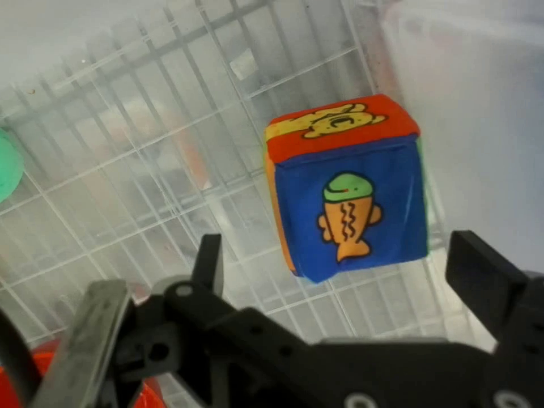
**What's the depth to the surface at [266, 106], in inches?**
Approximately 11.0 inches.

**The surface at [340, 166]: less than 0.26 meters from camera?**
Yes.

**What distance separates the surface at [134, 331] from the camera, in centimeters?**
Approximately 10.8 centimeters.

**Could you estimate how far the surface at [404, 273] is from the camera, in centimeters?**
Approximately 33.8 centimeters.

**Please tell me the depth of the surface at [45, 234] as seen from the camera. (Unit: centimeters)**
Approximately 33.1 centimeters.

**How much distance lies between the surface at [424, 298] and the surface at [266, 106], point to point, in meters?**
Approximately 0.207 meters.

